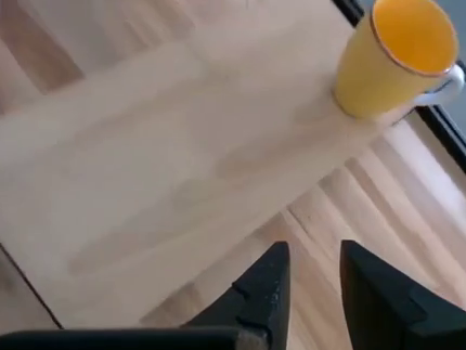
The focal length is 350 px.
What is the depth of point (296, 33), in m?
0.39
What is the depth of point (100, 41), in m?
0.36
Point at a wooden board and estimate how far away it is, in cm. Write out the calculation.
Location: (127, 175)
Edge pixels: (122, 61), (248, 235)
Apparent size = sqrt((248 - 122)^2 + (235 - 61)^2) = 215 px
Physical size ≈ 19.6 cm
Distance from the camera = focal length * physical size / apparent size = 350 * 19.6 / 215 = 31.9 cm
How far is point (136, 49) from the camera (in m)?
0.37
